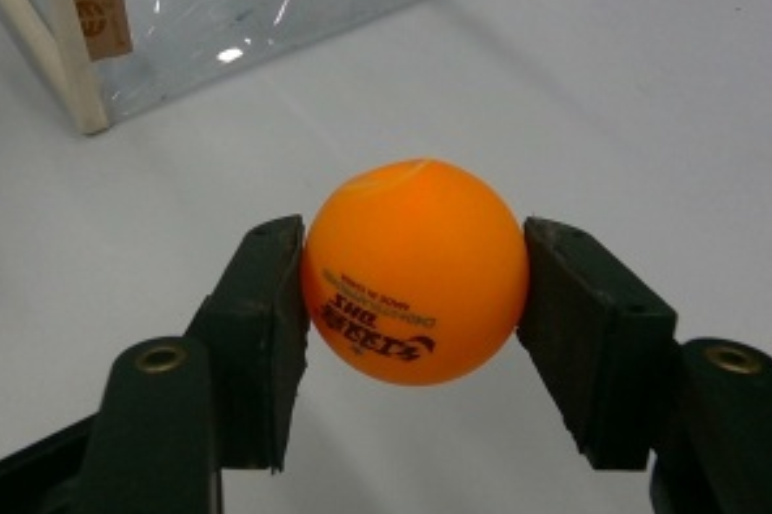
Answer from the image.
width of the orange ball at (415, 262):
0.033 metres
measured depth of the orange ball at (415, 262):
0.072 metres
